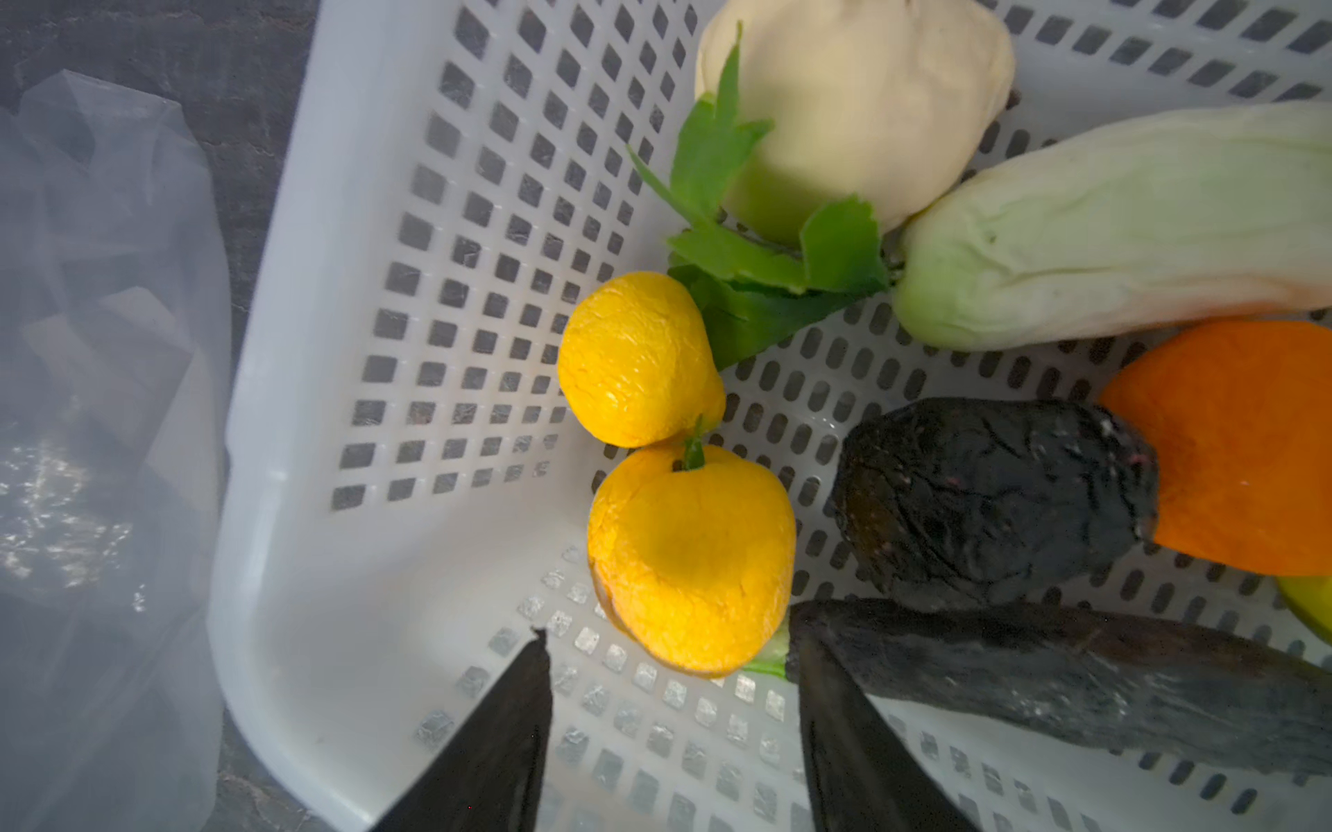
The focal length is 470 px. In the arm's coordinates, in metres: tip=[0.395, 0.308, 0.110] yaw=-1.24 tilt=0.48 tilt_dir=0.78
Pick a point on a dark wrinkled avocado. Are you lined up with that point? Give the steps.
Dark wrinkled avocado: pixel (987, 498)
Where the gripper would land: (689, 607)
Gap right in the picture: about 0.070 m
Gap up in the picture: about 0.029 m
Picture right, in the arm's axes = (cos(yaw), sin(yaw)) = (cos(-1.24), sin(-1.24)) = (0.325, -0.946)
Picture up, in the arm's axes = (-sin(yaw), cos(yaw)) = (0.946, 0.325)
Move = gap right * picture right + gap up * picture up = 0.070 * (0.325, -0.946) + 0.029 * (0.946, 0.325) = (0.050, -0.057) m
Target = tip + move = (0.395, 0.308) + (0.050, -0.057) = (0.445, 0.251) m
Distance to move = sqrt(0.050^2 + (-0.057)^2) = 0.076 m
Lined up (within 0.02 m)? 0.076 >= 0.02, so no
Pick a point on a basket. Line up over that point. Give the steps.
Basket: pixel (465, 200)
Where the gripper would land: (689, 607)
Gap right in the picture: about -0.053 m
Gap up in the picture: about 0.095 m
Picture right, in the arm's axes = (cos(yaw), sin(yaw)) = (cos(-1.24), sin(-1.24)) = (0.325, -0.946)
Picture up, in the arm's axes = (-sin(yaw), cos(yaw)) = (0.946, 0.325)
Move = gap right * picture right + gap up * picture up = -0.053 * (0.325, -0.946) + 0.095 * (0.946, 0.325) = (0.073, 0.081) m
Target = tip + move = (0.395, 0.308) + (0.073, 0.081) = (0.468, 0.389) m
Distance to move = sqrt(0.073^2 + 0.081^2) = 0.109 m
Already lined up (within 0.02 m)? 0.109 >= 0.02, so no
